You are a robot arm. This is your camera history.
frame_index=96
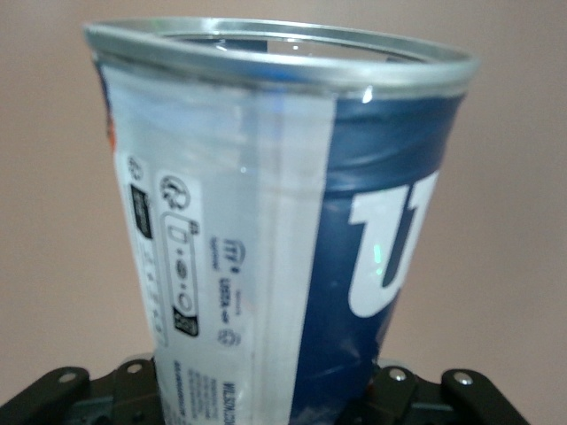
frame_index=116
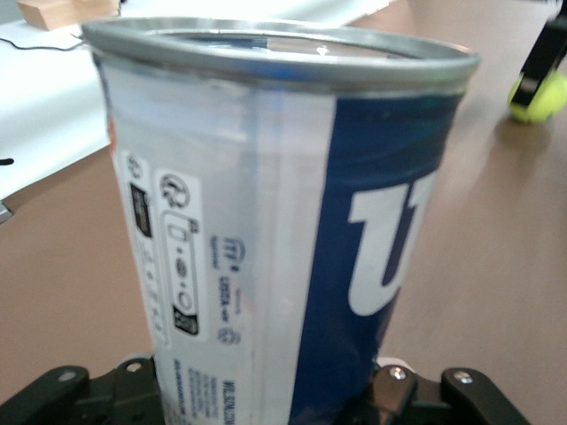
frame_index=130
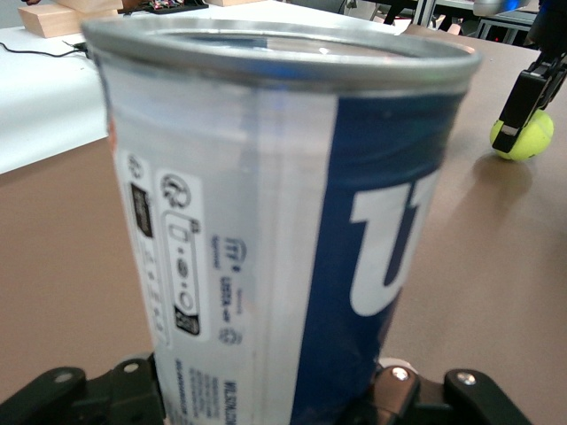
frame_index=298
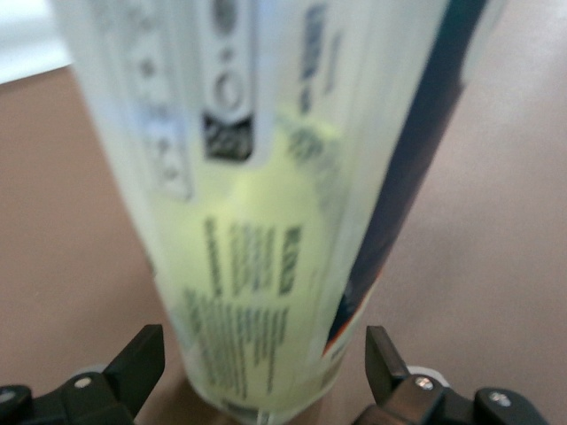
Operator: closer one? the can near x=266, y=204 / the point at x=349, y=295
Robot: can near x=266, y=204
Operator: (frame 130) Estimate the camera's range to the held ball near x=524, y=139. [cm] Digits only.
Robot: 41.8
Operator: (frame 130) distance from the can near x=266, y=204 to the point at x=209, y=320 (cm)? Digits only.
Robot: 3.0
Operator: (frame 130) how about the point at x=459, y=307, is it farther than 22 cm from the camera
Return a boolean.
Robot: true
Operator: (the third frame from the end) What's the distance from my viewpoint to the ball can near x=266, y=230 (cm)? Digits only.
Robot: 6.2
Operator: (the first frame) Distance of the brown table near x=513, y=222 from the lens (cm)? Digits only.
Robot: 27.6
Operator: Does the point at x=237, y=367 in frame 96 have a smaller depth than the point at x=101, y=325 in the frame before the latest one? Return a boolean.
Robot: true
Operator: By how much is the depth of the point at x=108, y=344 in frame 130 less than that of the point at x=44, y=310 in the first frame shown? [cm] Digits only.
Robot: 5.8
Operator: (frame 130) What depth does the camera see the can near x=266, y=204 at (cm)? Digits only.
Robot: 5.9
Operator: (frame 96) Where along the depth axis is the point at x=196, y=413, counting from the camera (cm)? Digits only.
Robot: 8.7
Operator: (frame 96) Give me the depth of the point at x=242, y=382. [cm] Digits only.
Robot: 7.9
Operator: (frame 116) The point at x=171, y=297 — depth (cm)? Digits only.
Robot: 7.2
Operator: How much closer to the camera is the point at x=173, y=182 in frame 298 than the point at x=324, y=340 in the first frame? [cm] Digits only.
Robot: 2.3
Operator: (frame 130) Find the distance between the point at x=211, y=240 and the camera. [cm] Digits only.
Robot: 6.4
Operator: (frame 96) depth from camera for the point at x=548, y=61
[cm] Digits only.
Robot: 27.3
